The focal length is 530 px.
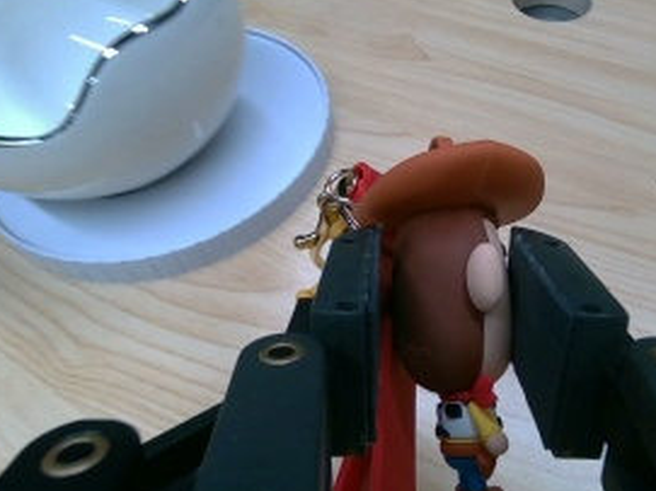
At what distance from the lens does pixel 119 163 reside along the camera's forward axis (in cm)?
20.4

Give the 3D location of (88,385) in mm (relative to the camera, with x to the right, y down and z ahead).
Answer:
(-89, 53, 210)

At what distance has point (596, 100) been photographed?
0.856 feet

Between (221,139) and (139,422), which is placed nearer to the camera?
(139,422)

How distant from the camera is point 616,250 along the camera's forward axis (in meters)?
0.208

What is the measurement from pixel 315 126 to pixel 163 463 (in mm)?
206

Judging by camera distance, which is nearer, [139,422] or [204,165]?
[139,422]

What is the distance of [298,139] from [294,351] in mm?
192

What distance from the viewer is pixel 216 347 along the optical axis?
21.1 cm

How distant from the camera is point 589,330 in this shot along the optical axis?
0.221 ft

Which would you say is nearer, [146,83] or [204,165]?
[146,83]

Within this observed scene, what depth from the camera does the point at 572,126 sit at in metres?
0.252

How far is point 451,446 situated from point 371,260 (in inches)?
1.29

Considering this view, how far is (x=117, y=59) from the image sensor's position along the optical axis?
177mm

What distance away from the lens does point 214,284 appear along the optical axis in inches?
8.99

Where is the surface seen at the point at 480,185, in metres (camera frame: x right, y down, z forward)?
(0.028, -0.011, 0.094)

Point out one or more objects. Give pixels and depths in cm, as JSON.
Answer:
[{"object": "small cowboy figure keychain", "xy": [451, 279], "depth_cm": 8.9}]
